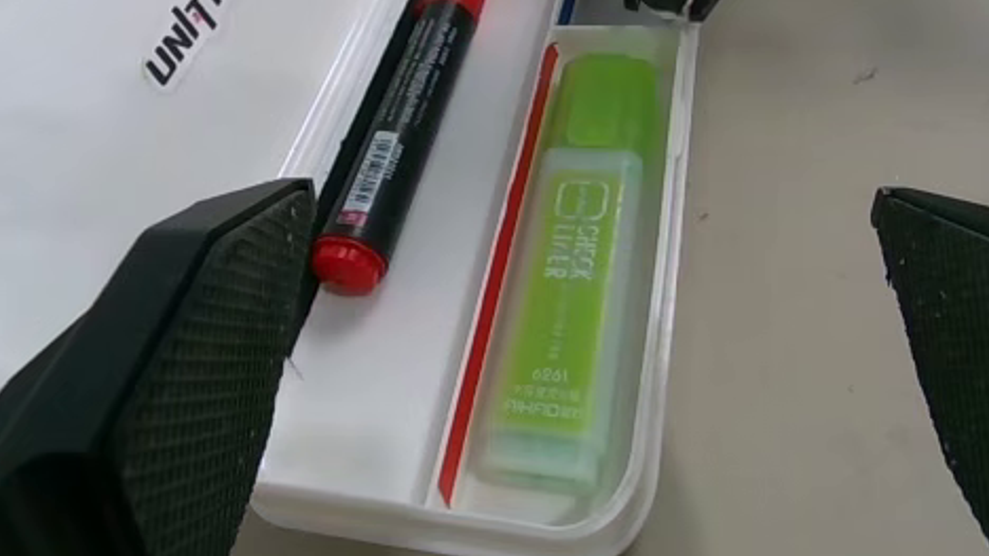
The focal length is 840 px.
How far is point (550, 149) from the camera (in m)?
0.21
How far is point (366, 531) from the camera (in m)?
0.16
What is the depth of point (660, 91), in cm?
21.7
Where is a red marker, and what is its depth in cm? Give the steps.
Position in the image: (408, 117)
Endpoints: (378, 111), (436, 132)
Apparent span = √((436 - 378)² + (132 - 111)²) = 62 px
True span ≈ 1.6 cm
Distance = focal length × true span / apparent span = 840 × 1.6 / 62 = 21.7 cm
